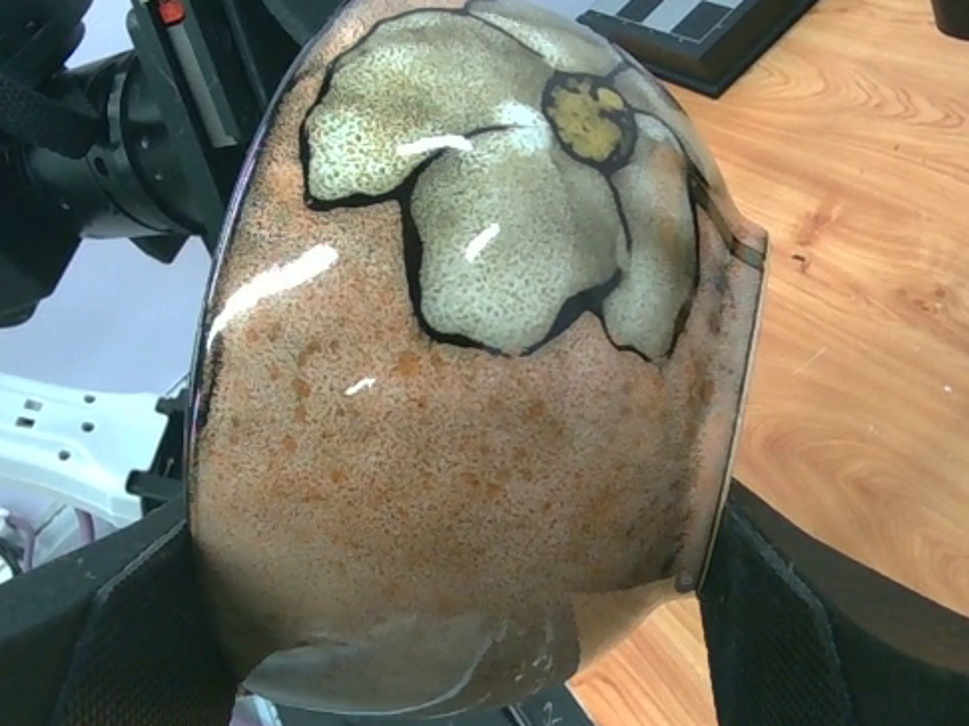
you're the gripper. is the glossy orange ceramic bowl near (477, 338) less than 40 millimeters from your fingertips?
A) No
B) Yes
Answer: A
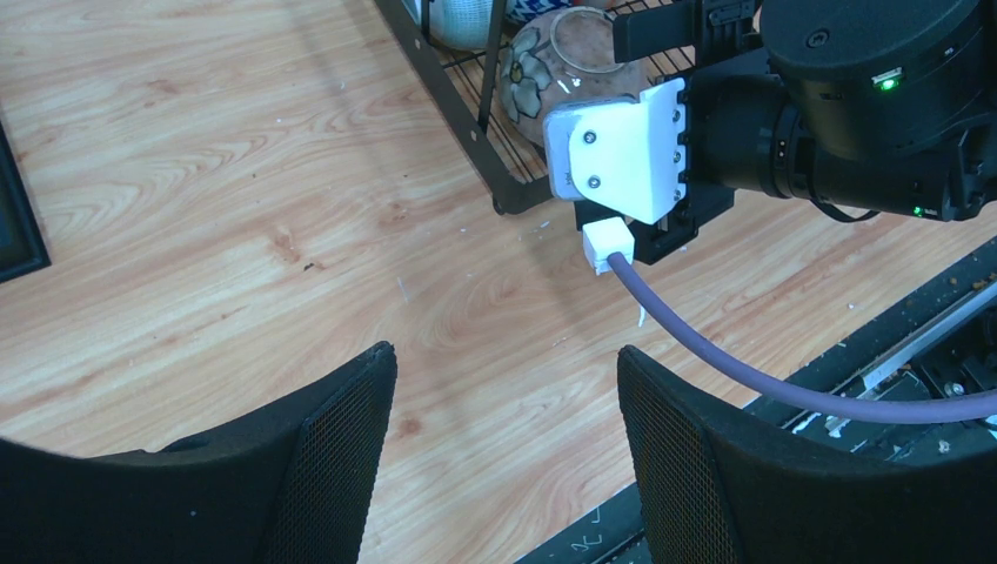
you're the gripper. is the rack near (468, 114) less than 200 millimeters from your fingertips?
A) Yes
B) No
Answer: B
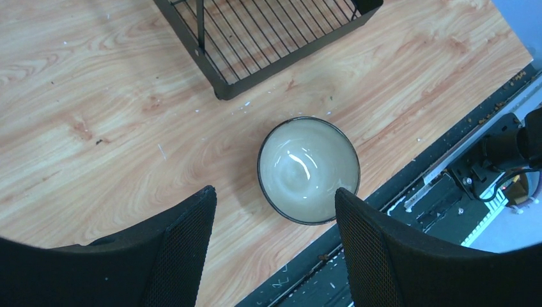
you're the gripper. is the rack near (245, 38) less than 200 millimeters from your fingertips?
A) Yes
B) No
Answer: B
